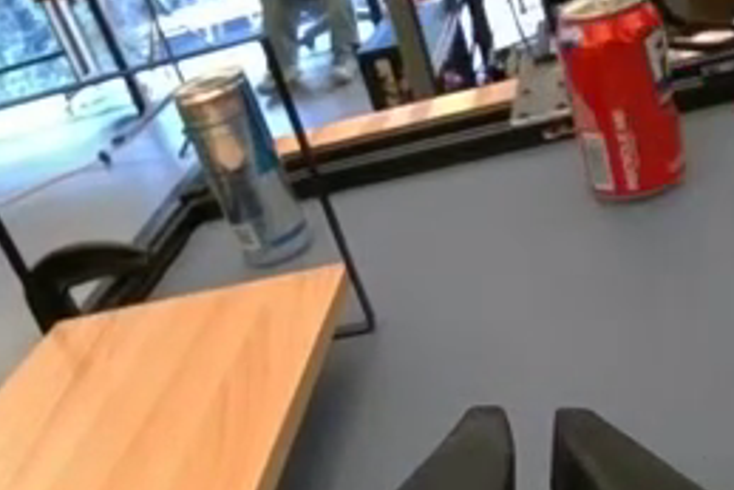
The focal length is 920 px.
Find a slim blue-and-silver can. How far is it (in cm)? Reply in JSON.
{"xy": [219, 106], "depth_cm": 62.0}
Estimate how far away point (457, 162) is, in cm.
74.8
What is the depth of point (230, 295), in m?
0.541
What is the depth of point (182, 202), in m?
0.796
